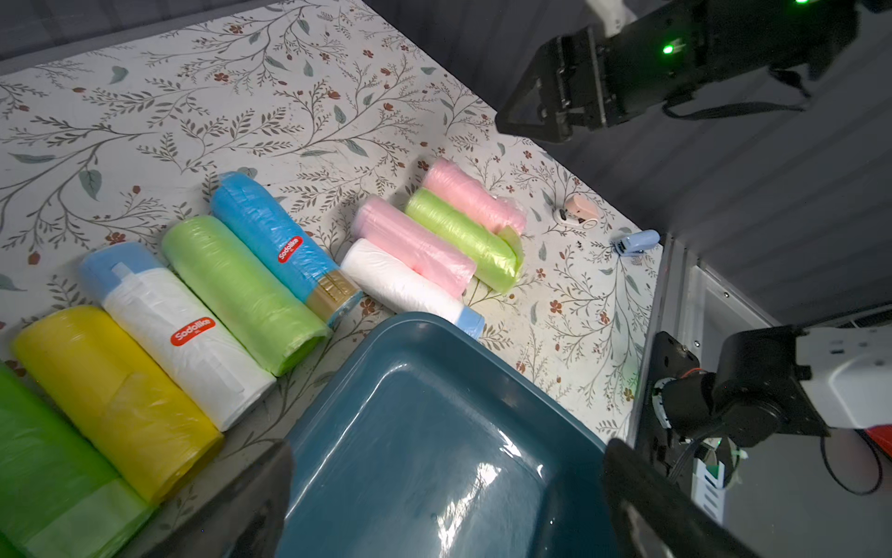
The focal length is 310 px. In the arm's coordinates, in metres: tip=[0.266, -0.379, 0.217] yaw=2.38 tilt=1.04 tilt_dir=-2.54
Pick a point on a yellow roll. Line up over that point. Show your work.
Yellow roll: pixel (111, 395)
Spot straight below the gripper: (365, 468)
Error right in the picture: about -0.164 m
Error up in the picture: about 0.034 m
Picture right, in the arm's axes = (cos(yaw), sin(yaw)) = (cos(2.38), sin(2.38)) = (-0.724, 0.690)
Picture up, in the arm's axes = (-sin(yaw), cos(yaw)) = (-0.690, -0.724)
Move = error right * picture right + error up * picture up = -0.164 * (-0.724, 0.690) + 0.034 * (-0.690, -0.724) = (0.095, -0.138) m
New position = tip + move = (0.266, -0.379) + (0.095, -0.138) = (0.361, -0.517) m
Length of the move = sqrt(0.095^2 + (-0.138)^2) = 0.168 m
Lined up before the move (within 0.02 m)? 0.168 >= 0.02, so no
